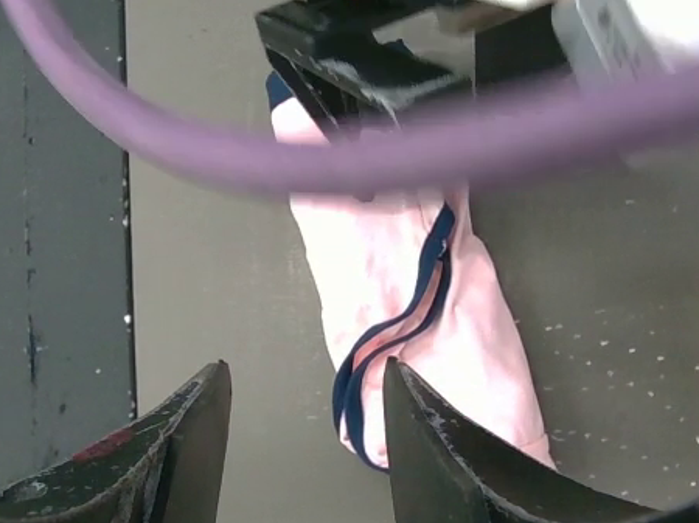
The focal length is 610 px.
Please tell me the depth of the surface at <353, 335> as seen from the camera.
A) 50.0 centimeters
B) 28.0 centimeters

B

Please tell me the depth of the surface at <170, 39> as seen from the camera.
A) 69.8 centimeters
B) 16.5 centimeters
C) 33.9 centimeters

C

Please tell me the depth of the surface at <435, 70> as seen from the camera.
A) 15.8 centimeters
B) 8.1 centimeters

A

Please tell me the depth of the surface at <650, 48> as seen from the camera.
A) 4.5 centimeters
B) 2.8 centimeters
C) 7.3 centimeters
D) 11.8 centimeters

D

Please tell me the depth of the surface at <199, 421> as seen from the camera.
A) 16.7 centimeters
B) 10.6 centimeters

B

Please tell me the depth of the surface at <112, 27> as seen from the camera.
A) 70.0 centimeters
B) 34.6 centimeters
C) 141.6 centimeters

B

